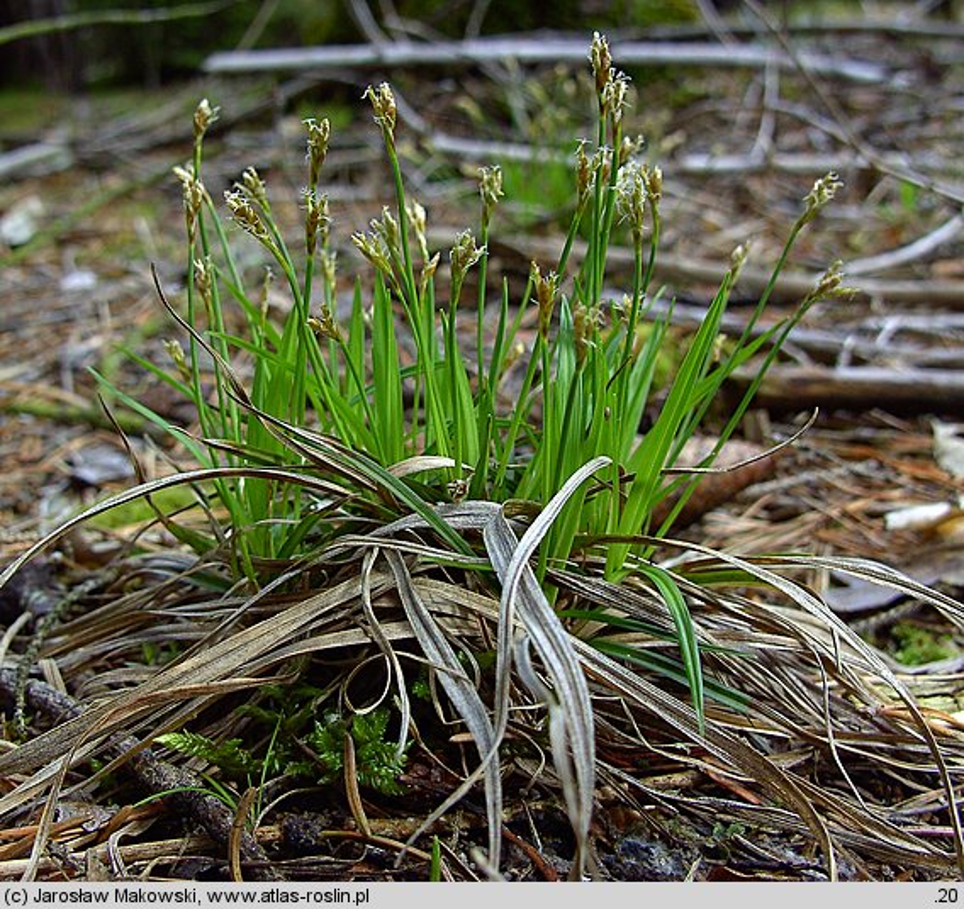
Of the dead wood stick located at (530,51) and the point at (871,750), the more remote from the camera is the dead wood stick located at (530,51).
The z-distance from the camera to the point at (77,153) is 1616 mm.
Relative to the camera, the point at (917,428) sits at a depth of 1051 mm.
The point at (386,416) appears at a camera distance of 771 mm.
